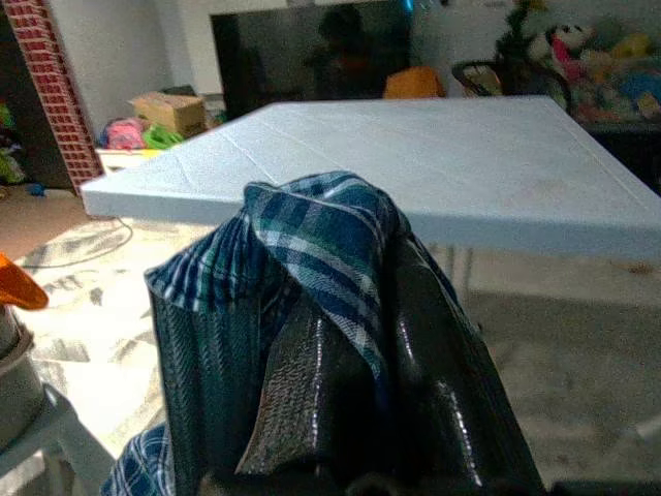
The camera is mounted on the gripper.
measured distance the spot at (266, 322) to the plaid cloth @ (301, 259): 2.5 centimeters
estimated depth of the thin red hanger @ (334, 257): not in view
